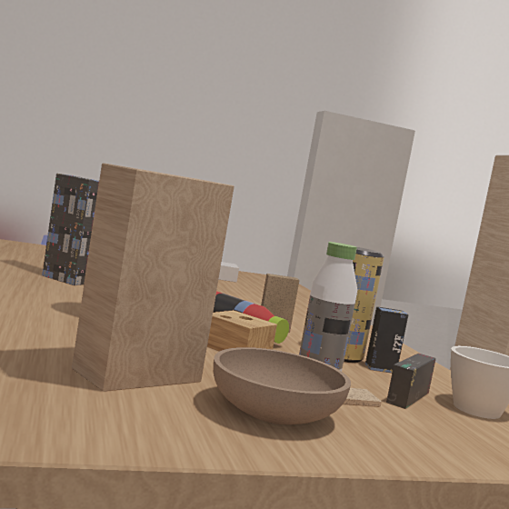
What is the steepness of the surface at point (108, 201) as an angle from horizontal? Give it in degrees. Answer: Roughly 90 degrees.
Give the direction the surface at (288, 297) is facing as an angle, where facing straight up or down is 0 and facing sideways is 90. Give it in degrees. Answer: Roughly 90 degrees.
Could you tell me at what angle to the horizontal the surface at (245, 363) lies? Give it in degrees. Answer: Roughly 72 degrees.
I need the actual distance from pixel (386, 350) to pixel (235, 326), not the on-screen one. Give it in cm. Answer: Roughly 18.2 centimetres.
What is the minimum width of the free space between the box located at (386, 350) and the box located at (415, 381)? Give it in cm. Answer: Roughly 5.0 centimetres.
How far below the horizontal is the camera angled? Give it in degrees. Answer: Roughly 6 degrees.
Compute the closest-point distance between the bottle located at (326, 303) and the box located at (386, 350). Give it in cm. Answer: Roughly 6.8 centimetres.
